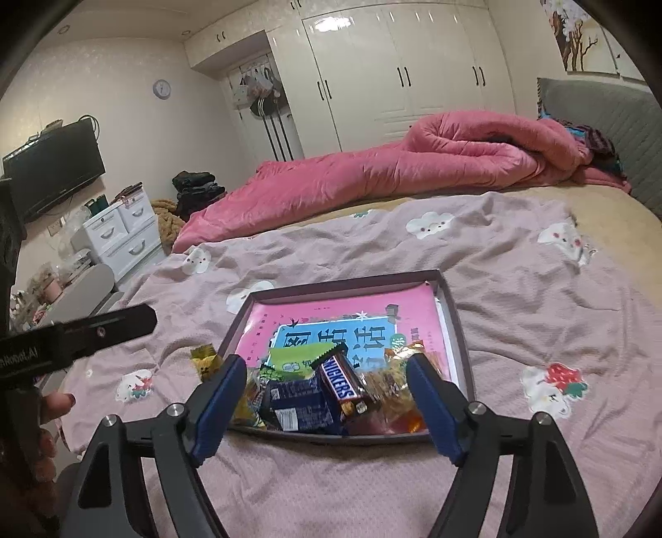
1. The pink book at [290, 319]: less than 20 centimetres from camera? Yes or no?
No
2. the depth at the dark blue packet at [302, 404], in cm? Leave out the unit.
21.5
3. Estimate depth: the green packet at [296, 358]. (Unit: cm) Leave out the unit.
27.3
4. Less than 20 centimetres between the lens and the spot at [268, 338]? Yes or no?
No
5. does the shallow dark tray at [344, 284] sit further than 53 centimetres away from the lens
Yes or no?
No
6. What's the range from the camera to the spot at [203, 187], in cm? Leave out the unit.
192.2
